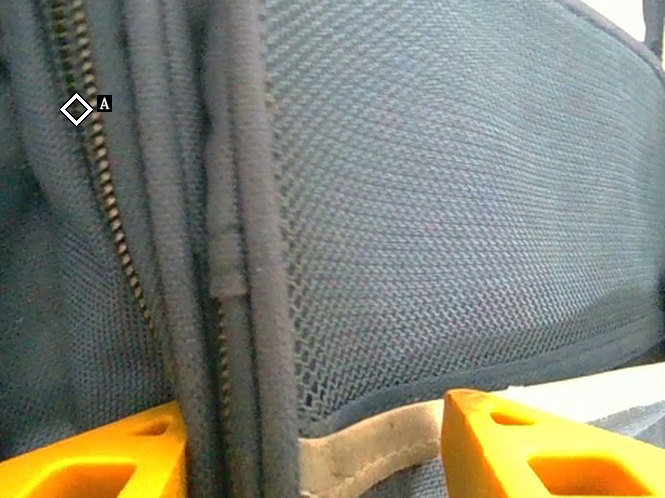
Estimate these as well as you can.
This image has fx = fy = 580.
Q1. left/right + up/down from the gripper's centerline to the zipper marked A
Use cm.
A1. left 3.5, then up 4.9

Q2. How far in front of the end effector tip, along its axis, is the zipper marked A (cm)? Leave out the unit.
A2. 0.8

